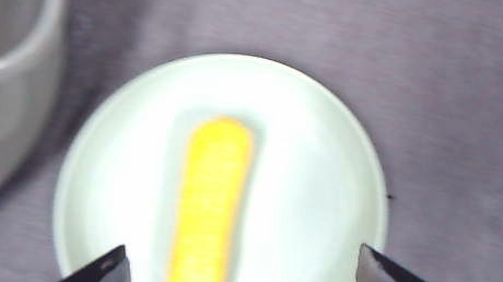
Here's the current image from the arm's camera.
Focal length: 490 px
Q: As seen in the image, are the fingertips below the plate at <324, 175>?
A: yep
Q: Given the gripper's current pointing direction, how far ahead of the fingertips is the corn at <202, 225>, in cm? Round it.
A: 14 centimetres
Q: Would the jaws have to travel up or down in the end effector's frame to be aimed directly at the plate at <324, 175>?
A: down
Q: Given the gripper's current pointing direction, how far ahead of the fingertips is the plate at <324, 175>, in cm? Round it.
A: 19 centimetres
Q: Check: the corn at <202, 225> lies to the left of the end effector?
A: yep
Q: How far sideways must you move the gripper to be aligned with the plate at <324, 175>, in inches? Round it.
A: 2 inches right
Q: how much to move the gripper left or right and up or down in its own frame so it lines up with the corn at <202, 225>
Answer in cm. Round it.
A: 2 centimetres left; 6 centimetres down
